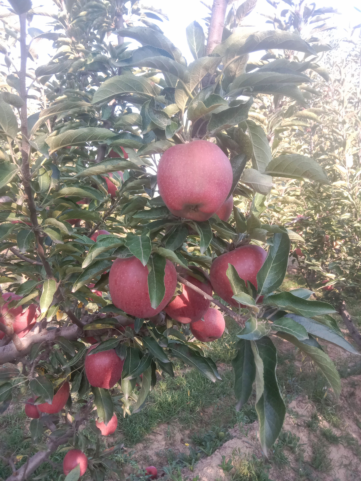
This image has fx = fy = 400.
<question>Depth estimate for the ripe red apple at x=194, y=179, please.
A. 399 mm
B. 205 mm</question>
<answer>A</answer>
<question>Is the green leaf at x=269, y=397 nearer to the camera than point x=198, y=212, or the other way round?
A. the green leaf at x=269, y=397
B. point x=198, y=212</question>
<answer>A</answer>
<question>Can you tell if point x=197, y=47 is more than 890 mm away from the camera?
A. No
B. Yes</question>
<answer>A</answer>
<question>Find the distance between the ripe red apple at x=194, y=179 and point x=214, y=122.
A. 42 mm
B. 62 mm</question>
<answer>B</answer>
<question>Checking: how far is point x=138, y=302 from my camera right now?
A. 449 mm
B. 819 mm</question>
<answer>A</answer>
